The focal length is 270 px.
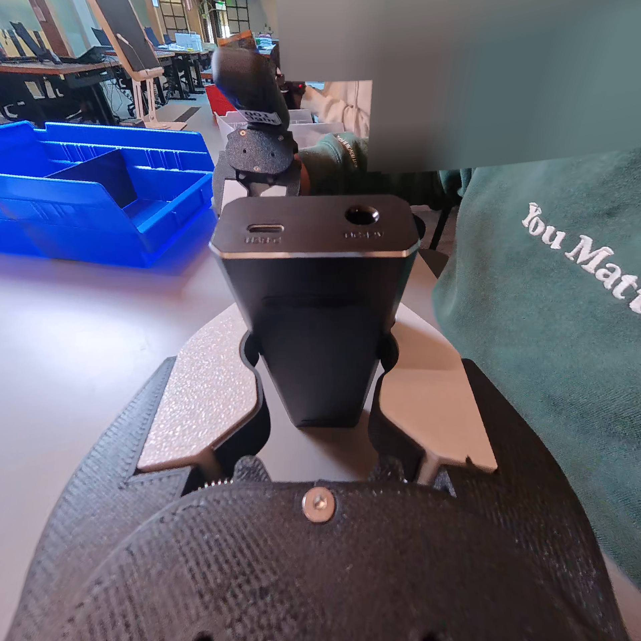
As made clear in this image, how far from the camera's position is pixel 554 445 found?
177 millimetres

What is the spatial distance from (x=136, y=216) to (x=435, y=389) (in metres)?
0.500

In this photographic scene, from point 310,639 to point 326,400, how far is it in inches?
4.24

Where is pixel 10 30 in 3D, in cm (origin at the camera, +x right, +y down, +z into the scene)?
(-403.2, -377.6, 350.2)

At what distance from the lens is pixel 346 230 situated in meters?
0.067

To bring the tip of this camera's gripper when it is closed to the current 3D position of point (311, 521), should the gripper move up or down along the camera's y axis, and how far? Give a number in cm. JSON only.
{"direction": "down", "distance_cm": 4.5}

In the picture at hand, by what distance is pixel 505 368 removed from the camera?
0.691ft

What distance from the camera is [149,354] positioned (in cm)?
24.0

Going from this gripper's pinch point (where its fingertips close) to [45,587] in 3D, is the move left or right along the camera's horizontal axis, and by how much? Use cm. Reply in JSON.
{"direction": "left", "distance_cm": 4.4}

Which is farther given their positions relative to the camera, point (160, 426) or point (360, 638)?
point (160, 426)

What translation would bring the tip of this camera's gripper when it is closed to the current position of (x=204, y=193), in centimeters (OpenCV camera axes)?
(-17.0, -17.7, 25.1)

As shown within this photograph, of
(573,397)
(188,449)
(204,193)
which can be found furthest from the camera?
(204,193)

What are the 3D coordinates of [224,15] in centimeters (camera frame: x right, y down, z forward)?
(-175.3, -558.3, 492.9)

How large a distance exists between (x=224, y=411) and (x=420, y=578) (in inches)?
2.09

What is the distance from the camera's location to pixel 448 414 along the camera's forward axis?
0.236 feet

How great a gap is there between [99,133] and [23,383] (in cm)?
39.4

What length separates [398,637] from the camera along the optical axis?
36mm

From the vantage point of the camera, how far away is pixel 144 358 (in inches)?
9.30

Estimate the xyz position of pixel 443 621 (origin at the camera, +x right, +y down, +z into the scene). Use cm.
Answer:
(1.7, 4.2, 3.8)

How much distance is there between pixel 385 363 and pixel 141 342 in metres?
0.238

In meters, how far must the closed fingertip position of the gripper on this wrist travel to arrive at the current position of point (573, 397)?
0.170

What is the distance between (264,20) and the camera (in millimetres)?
4712

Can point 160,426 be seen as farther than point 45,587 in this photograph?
Yes

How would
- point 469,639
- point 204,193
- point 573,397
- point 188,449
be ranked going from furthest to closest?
point 204,193 > point 573,397 > point 188,449 > point 469,639

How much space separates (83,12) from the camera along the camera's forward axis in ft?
13.364

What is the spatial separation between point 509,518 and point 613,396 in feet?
0.531

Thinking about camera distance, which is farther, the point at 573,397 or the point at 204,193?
the point at 204,193
